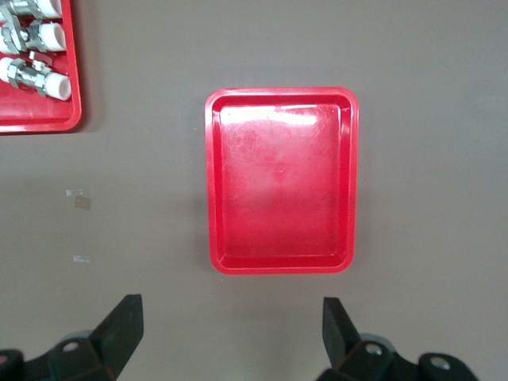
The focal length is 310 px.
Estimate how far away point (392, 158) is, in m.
0.563
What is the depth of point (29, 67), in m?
0.508
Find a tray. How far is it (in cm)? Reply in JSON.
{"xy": [281, 182], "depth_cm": 56.9}
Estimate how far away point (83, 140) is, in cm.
56.0
